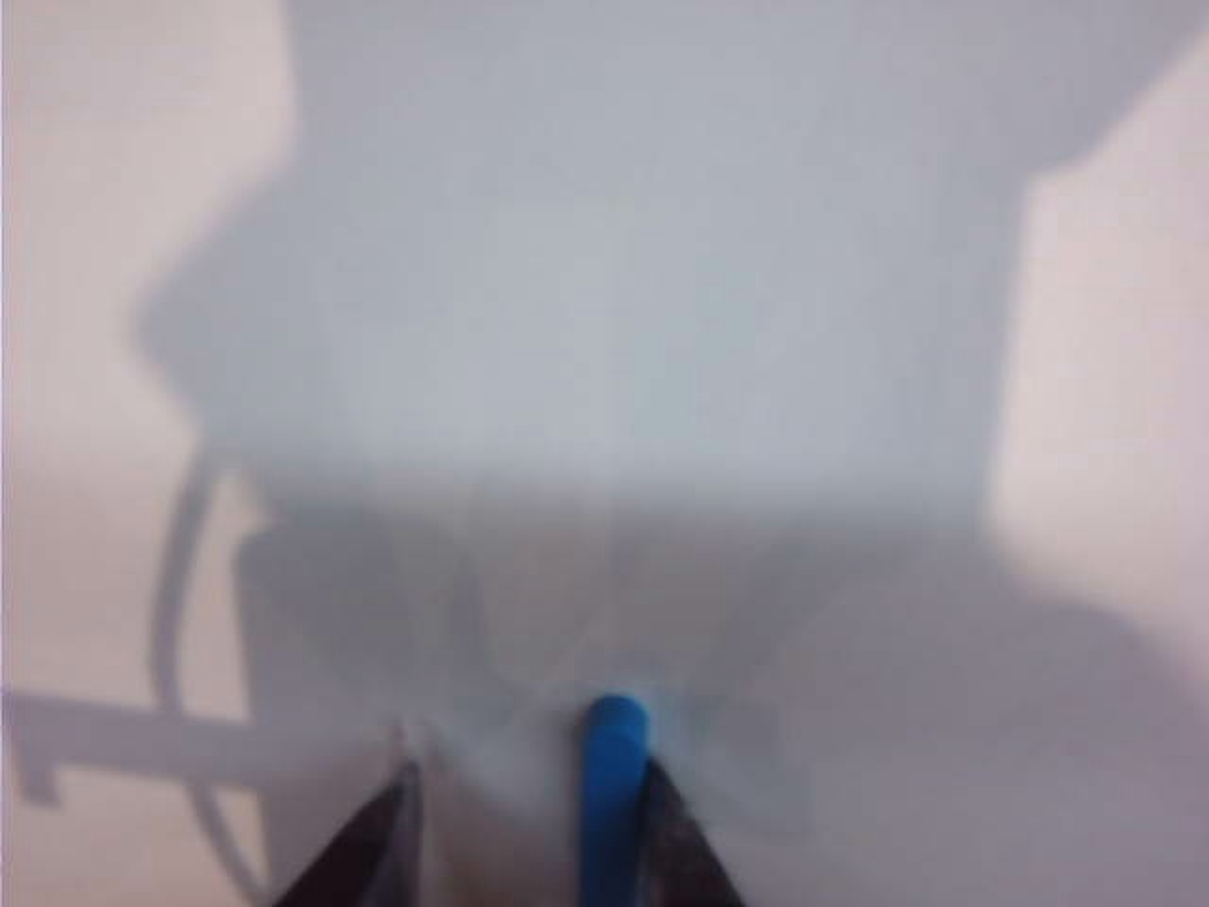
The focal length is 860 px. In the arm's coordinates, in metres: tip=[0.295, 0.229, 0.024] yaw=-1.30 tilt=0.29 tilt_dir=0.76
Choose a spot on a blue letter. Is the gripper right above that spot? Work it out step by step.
Blue letter: at (613, 802)
Going straight down, the gripper lands at: (535, 785)
Error right in the image ≈ 0.010 m
Error up in the image ≈ 0.006 m
Image right, in the arm's axes = (cos(yaw), sin(yaw)) = (cos(-1.30), sin(-1.30)) = (0.267, -0.964)
Image up, in the arm's axes = (-sin(yaw), cos(yaw)) = (0.964, 0.267)
Move = error right × image right + error up × image up = 0.010 × (0.267, -0.964) + 0.006 × (0.964, 0.267) = (0.008, -0.008) m
Goal = tip + move = (0.295, 0.229) + (0.008, -0.008) = (0.303, 0.221) m
Distance to move = √(0.008² + (-0.008)²) = 0.011 m
Lined up (within 0.02 m)? 0.011 < 0.02, so yes
